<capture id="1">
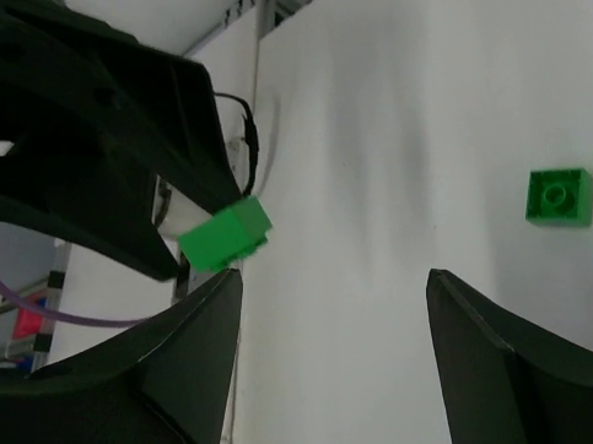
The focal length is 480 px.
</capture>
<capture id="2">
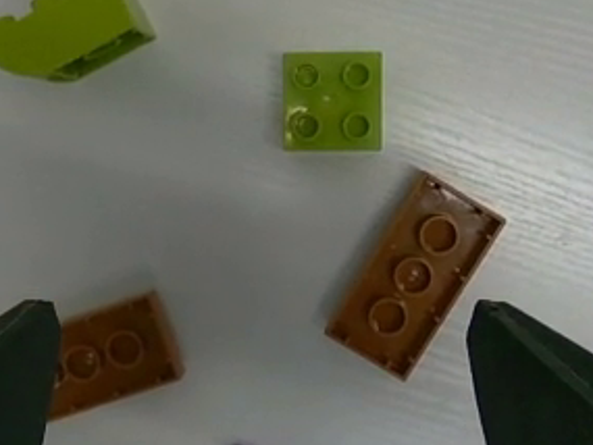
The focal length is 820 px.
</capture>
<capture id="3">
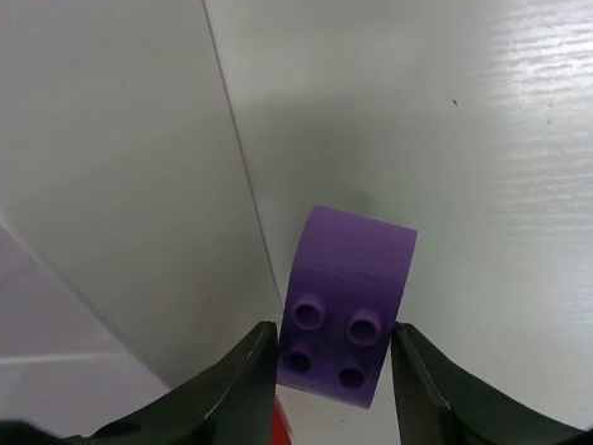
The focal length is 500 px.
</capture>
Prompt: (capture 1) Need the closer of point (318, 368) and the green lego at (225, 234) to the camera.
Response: The closer one is the green lego at (225, 234).

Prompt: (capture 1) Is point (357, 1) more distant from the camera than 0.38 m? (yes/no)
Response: yes

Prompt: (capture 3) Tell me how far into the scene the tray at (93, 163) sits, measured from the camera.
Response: Maybe 0.114 m.

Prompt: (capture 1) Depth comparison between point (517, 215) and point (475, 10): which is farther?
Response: Point (475, 10) is farther.

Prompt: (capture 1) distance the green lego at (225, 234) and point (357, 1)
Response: About 0.379 m.

